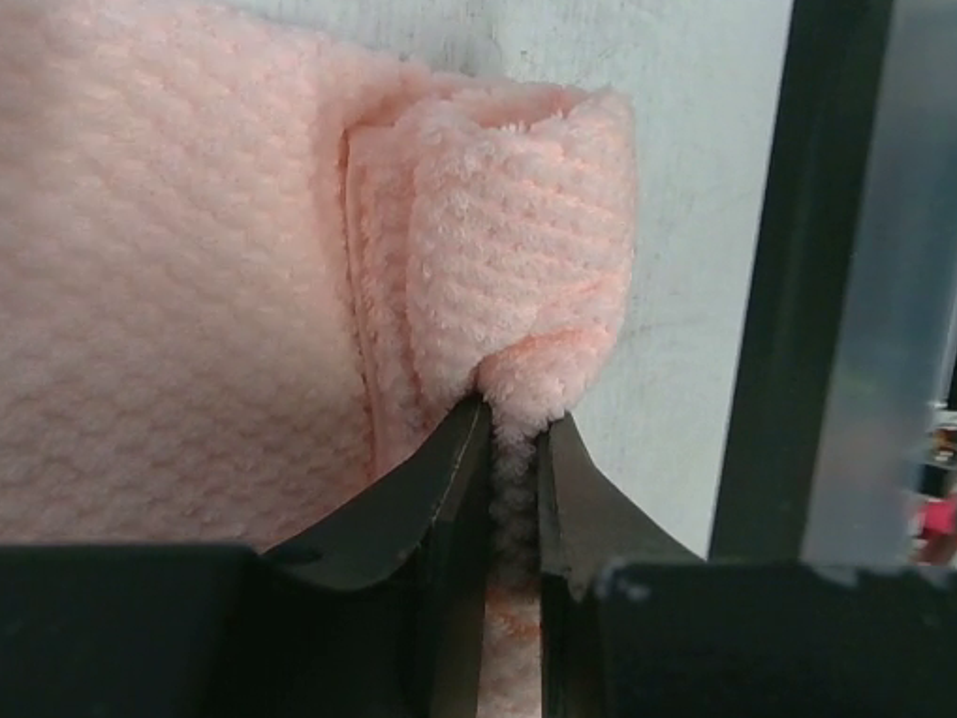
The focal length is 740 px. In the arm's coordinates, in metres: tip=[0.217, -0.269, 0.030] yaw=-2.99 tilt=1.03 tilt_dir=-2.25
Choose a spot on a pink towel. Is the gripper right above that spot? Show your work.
Pink towel: at (243, 245)
Going straight down, the gripper lands at: (436, 393)
Gap right in the picture: about -0.043 m
Gap up in the picture: about 0.038 m
Picture right, in the arm's axes = (cos(yaw), sin(yaw)) = (cos(-2.99), sin(-2.99)) = (-0.989, -0.151)
Picture up, in the arm's axes = (-sin(yaw), cos(yaw)) = (0.151, -0.989)
Move = gap right * picture right + gap up * picture up = -0.043 * (-0.989, -0.151) + 0.038 * (0.151, -0.989) = (0.048, -0.031) m
Goal = tip + move = (0.217, -0.269) + (0.048, -0.031) = (0.265, -0.300) m
Length of the move = sqrt(0.048^2 + (-0.031)^2) = 0.057 m
Lined up (within 0.02 m)? 0.057 >= 0.02, so no
